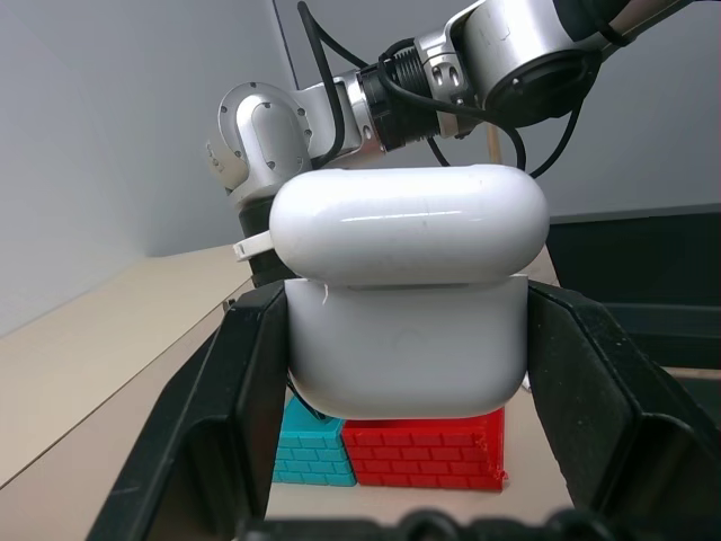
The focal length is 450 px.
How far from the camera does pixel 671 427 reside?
0.058 meters

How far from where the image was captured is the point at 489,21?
0.825 ft

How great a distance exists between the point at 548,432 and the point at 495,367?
0.015 meters

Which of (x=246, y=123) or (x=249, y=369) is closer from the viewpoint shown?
(x=249, y=369)

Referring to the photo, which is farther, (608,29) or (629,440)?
(608,29)

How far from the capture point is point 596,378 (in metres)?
0.066

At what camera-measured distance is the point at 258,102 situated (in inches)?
9.66

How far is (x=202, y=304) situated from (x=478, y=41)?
40.0 cm

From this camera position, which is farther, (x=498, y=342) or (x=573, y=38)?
(x=573, y=38)

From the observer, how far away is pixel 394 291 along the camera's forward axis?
0.285ft

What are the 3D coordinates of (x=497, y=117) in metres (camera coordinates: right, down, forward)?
(0.084, -0.095, 0.270)

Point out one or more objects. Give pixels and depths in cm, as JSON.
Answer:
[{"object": "white case", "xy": [408, 304], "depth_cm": 8.7}, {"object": "red tray", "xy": [423, 450], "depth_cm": 18.7}]

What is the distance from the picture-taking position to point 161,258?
803 mm

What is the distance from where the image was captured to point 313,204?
0.252 feet

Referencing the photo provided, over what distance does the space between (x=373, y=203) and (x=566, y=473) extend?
0.057 metres

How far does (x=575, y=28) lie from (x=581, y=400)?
241 millimetres

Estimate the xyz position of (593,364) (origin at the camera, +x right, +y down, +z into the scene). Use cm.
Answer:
(3.5, 1.4, 6.7)

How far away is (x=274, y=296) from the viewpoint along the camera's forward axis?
8.8 centimetres
